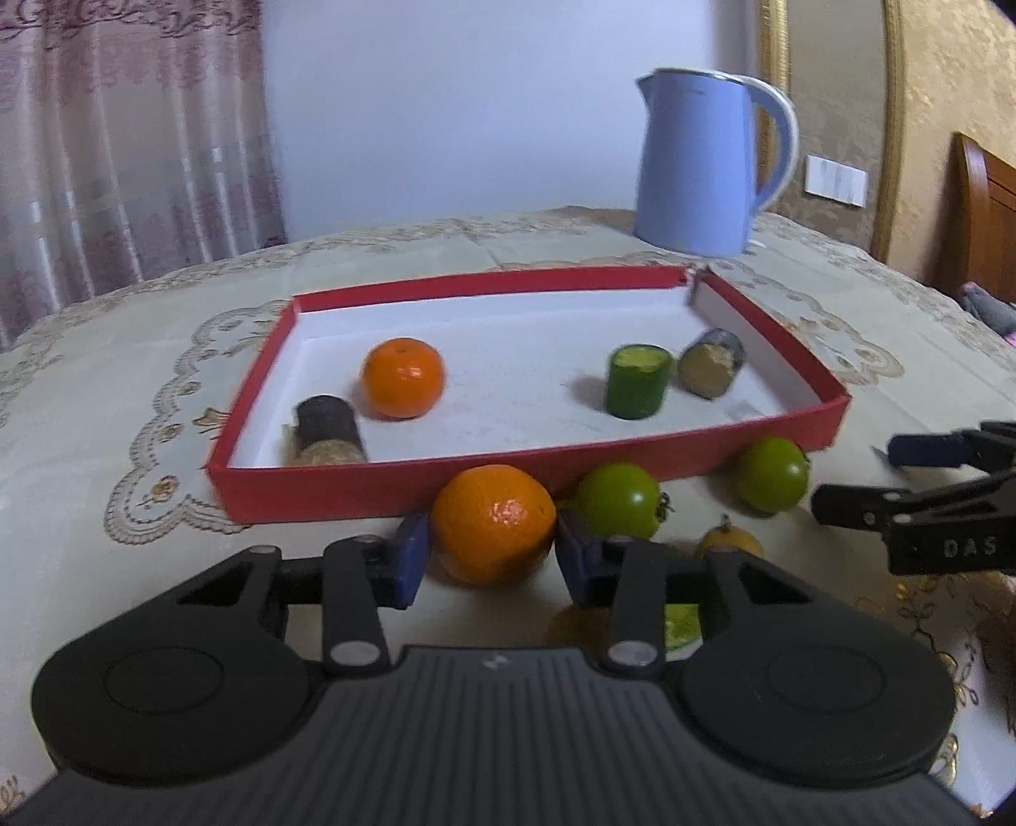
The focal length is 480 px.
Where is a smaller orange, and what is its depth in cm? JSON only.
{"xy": [404, 371], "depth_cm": 22.7}
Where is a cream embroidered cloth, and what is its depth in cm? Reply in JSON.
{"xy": [114, 397], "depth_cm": 27.1}
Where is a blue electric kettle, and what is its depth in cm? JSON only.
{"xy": [700, 199], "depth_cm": 47.2}
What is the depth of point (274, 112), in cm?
99.1
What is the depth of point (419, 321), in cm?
32.9
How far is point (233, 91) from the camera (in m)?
0.887
